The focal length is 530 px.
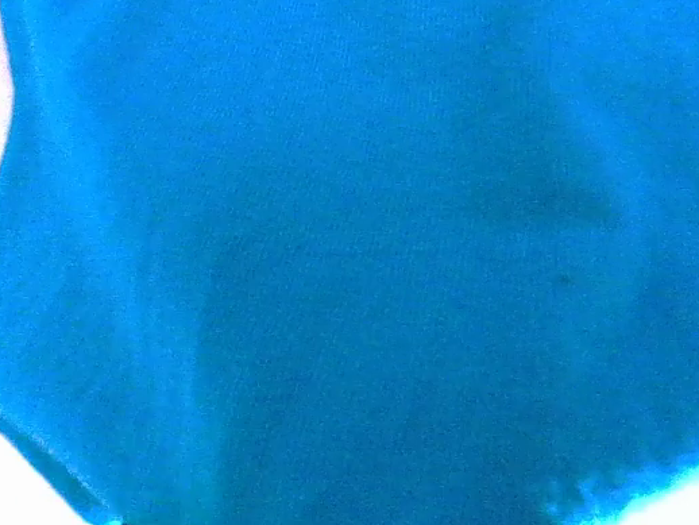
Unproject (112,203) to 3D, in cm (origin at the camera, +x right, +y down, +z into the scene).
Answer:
(-4.0, -1.0, 8.8)

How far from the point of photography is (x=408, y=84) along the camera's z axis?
0.094 m

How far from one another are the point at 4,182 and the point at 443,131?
80 millimetres

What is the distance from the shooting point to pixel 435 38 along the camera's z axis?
9.5 centimetres

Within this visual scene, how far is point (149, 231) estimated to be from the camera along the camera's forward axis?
0.286 ft

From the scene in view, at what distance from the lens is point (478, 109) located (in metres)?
0.094

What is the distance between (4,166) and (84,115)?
19 mm

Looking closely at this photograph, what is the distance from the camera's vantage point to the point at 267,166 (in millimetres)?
91

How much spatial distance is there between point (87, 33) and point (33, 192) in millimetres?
30

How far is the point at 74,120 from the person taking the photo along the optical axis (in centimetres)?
9.0

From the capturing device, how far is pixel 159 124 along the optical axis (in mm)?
91

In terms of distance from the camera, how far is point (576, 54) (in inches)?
3.80

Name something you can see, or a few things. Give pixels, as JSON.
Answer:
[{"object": "blue t-shirt", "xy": [342, 246]}]

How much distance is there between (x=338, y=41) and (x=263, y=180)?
29 millimetres

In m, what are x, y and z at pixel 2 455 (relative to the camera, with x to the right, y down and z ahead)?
(-0.066, 0.037, 0.101)
